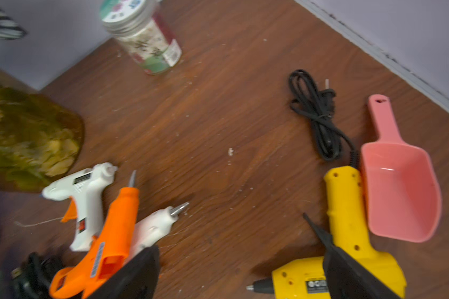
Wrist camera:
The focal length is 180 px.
gripper translation to the orange glue gun at pixel [83, 278]: 16 cm left / 10 cm down / 5 cm forward
the pink scoop at pixel [402, 191] distance along gripper axis: 8 cm
the pink scoop at pixel [402, 191] lateral offset from jaws: 16 cm right
